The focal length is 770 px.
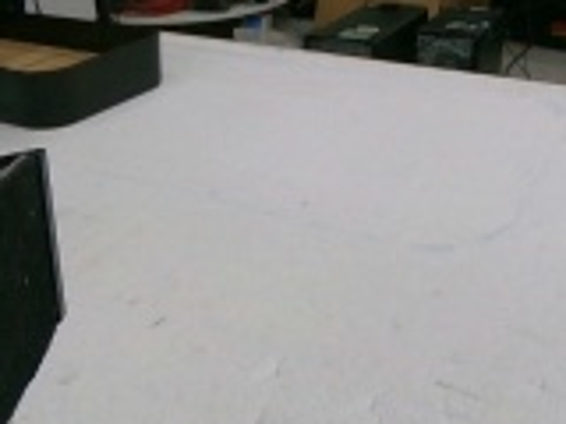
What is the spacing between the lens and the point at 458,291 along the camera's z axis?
0.786 ft

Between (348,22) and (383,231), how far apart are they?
158.1cm

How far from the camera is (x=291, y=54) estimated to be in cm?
48.4

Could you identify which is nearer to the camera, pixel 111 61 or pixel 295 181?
pixel 295 181

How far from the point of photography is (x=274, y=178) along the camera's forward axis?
319 mm

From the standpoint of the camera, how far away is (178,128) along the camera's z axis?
373mm

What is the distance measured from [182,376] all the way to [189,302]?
0.035 m

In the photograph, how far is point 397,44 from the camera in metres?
1.725

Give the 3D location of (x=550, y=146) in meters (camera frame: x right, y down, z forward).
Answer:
(0.119, -0.029, 0.339)

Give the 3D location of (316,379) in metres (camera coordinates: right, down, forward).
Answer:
(0.009, 0.044, 0.205)

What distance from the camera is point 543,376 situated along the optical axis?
7.97 inches

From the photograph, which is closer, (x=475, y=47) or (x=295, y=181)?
(x=295, y=181)

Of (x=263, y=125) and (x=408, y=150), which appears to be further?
(x=263, y=125)

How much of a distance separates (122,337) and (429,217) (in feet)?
0.400

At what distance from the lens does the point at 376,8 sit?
190.7 cm

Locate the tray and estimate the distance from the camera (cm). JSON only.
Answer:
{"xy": [12, 72], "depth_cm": 36.9}

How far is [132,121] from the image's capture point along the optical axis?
38.5cm

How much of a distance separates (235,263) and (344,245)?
39mm
